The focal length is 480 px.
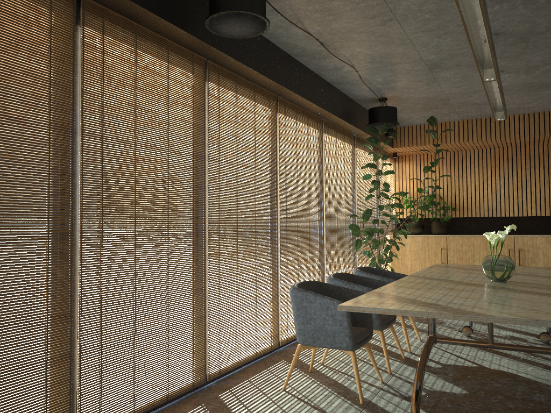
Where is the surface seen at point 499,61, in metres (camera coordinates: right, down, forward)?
(2.76, -1.80, 5.90)

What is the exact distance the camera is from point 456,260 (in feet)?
31.7

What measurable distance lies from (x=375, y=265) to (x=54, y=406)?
621 cm

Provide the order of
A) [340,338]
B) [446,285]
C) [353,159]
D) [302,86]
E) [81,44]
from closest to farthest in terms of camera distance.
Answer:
[81,44]
[340,338]
[446,285]
[302,86]
[353,159]

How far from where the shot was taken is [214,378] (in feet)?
14.9

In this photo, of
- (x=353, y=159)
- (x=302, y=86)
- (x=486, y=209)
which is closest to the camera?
(x=302, y=86)

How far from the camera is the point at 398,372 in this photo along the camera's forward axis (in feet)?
15.6

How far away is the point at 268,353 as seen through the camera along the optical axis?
5.50 metres

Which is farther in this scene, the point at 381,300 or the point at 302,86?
the point at 302,86

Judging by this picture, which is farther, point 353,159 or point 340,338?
point 353,159

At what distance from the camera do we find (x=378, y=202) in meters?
9.60

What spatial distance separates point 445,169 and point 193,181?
7.55 meters

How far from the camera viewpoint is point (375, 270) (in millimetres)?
6323

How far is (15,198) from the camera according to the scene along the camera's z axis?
9.25 ft

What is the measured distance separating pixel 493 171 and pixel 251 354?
7.18 m

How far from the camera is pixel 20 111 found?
2.86m

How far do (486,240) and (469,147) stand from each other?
6.30 feet

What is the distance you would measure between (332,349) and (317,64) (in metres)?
3.50

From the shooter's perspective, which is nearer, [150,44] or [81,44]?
[81,44]

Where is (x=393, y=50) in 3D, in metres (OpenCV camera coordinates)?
(1.36, -1.80, 5.50)

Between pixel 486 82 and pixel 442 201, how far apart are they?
5972mm

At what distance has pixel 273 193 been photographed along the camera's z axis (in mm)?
5674

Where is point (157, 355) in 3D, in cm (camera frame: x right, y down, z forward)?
(-95, 120, 384)
